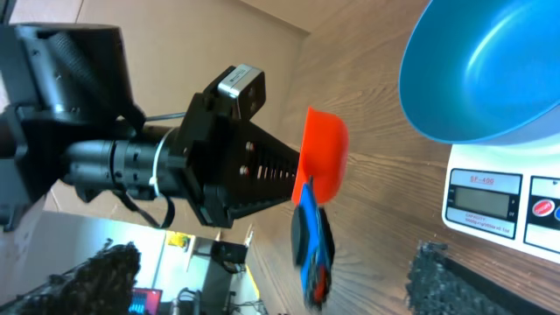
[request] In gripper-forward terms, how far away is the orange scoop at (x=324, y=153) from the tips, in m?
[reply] That'd be 0.084 m.
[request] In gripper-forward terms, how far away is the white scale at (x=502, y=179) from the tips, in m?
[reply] That'd be 0.149 m.
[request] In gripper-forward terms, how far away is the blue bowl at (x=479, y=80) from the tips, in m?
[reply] That'd be 0.211 m.
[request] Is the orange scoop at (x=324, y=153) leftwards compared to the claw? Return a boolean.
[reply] false
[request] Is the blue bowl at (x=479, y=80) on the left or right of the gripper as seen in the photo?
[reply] Right, as far as I can tell.
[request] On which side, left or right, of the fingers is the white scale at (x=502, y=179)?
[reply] Confirmed: right.
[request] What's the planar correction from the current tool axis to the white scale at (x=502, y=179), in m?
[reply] The gripper should go 0.200 m to the right and 0.053 m down.
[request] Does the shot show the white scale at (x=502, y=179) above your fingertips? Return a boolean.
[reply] True.
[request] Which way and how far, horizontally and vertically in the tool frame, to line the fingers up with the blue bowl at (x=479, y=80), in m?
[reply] To center the blue bowl at (x=479, y=80) on the tool axis, the gripper moves 0.196 m to the right and 0.024 m up.
